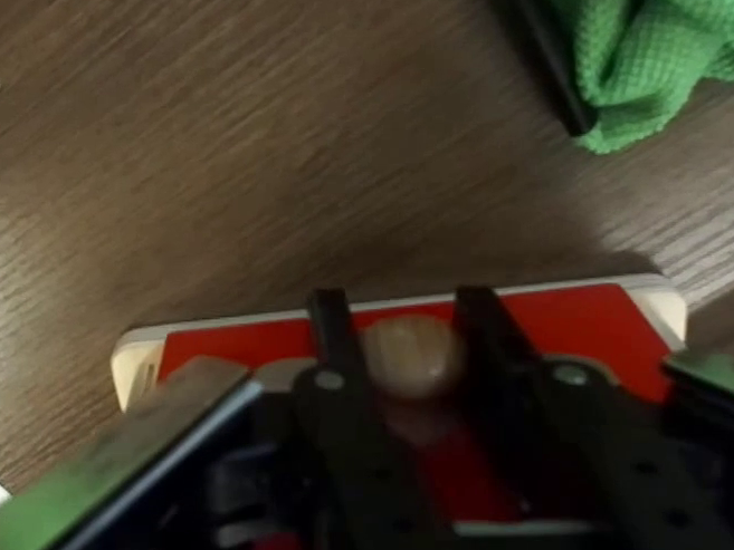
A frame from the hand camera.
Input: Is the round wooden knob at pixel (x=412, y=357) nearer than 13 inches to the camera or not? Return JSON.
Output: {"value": true}
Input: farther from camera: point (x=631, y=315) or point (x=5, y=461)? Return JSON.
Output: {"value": "point (x=5, y=461)"}
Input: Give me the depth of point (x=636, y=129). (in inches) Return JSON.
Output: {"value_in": 7.3}
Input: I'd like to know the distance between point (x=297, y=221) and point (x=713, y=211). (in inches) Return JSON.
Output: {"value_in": 4.0}
